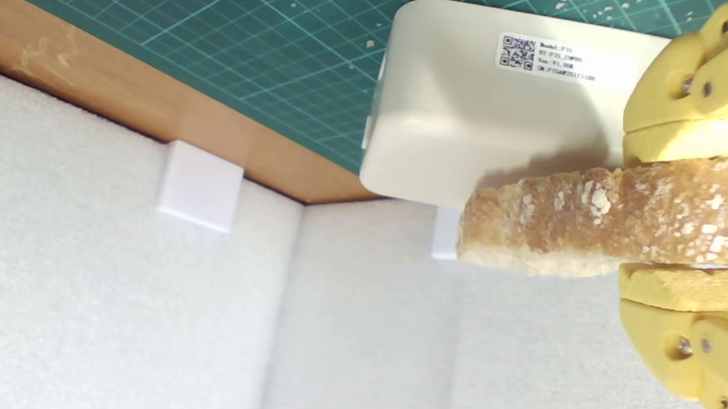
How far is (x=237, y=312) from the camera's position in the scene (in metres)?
0.55

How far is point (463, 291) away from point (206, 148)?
26.5 cm

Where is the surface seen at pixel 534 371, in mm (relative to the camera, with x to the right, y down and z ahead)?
(122, 120, 411)

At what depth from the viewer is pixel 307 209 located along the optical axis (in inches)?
24.74

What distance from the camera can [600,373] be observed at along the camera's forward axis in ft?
1.26

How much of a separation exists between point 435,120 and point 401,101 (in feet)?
0.06

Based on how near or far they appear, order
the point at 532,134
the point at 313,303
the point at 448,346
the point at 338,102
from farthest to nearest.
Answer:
the point at 313,303, the point at 448,346, the point at 338,102, the point at 532,134

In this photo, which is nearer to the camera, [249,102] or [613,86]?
[613,86]

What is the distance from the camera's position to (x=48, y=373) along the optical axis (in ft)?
1.38

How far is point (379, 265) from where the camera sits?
1.757ft

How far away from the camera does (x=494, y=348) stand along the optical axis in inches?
17.16

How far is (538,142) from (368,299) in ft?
1.03

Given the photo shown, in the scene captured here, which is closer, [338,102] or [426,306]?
[338,102]

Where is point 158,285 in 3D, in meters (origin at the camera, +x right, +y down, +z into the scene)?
(-0.185, 0.074, 0.493)

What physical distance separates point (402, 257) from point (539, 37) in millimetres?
295

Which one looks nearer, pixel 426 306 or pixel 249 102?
pixel 249 102

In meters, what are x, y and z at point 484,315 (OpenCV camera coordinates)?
(0.095, 0.088, 0.450)

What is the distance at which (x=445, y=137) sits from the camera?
253 millimetres

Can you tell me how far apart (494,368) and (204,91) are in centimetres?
29.5

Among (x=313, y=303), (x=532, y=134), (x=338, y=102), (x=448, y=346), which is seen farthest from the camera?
(x=313, y=303)

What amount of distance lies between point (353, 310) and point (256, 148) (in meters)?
0.18

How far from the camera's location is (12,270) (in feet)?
1.34

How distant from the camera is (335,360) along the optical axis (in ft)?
1.74
